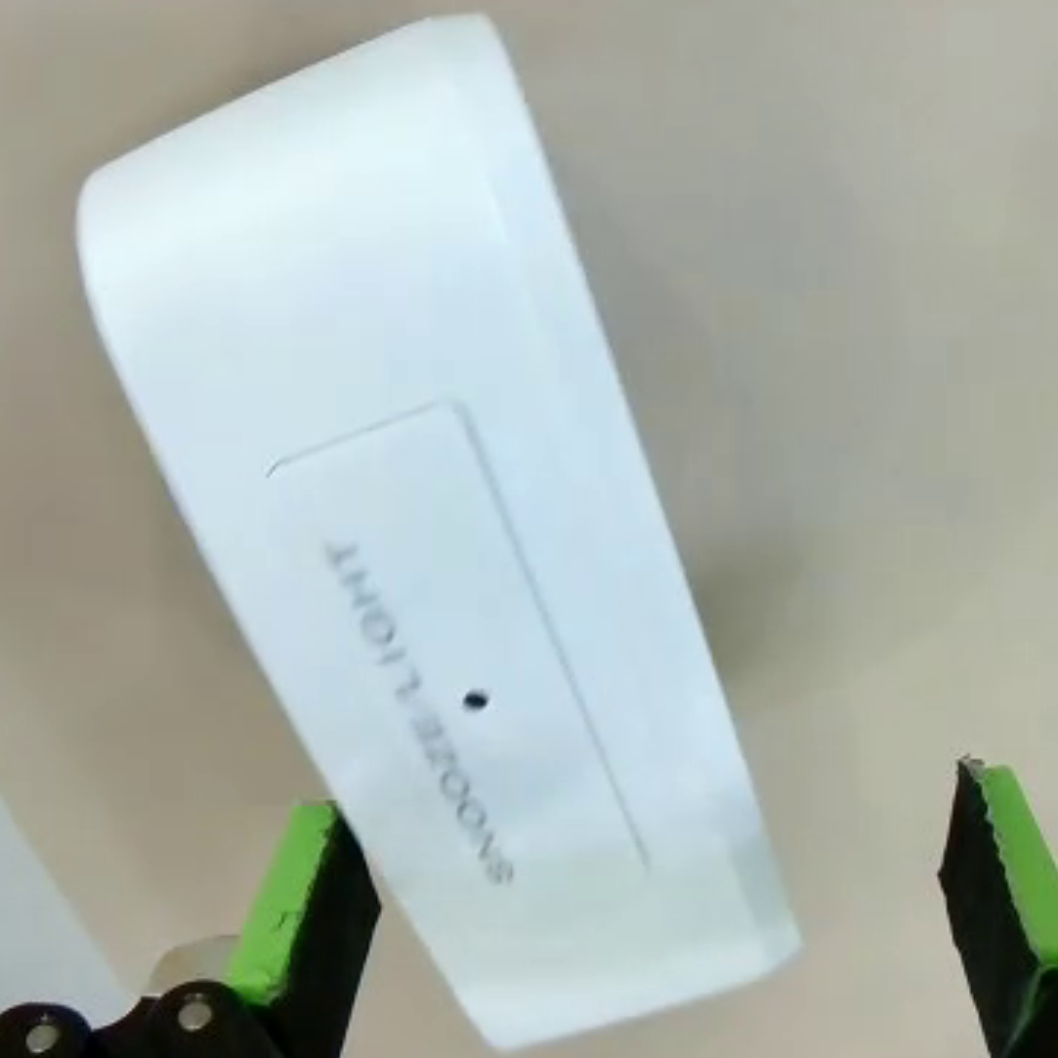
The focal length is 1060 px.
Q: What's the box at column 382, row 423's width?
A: Roughly 4.6cm
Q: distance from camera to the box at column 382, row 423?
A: Roughly 10.4cm
